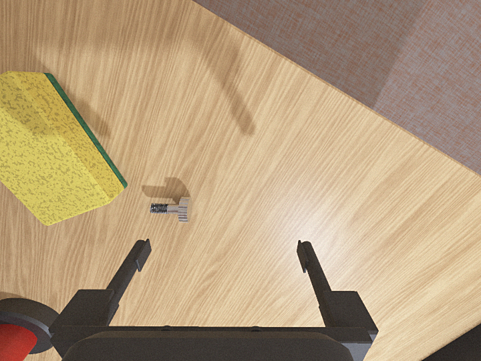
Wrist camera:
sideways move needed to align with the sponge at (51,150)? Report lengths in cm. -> Probably 12.3 centimetres left.
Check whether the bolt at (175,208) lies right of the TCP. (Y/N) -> N
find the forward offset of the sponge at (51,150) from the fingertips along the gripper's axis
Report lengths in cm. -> 3.0 centimetres forward.
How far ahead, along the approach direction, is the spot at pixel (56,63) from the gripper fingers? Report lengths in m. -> 0.064 metres forward.
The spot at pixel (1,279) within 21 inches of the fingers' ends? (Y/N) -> Y
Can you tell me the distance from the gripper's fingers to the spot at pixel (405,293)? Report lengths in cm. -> approx 27.9 centimetres
